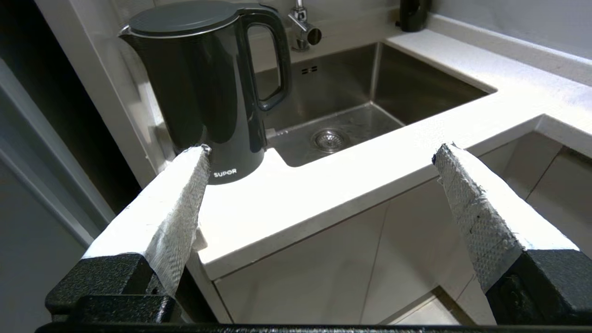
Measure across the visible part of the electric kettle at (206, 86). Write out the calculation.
Physical span ≈ 18.9 cm
Edges: (161, 110), (287, 46)
Span in the image = √((287 − 161)² + (110 − 46)²) = 141 px
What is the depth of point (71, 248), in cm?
17.4
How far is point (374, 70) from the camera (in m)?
0.944
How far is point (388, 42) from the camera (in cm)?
87.1
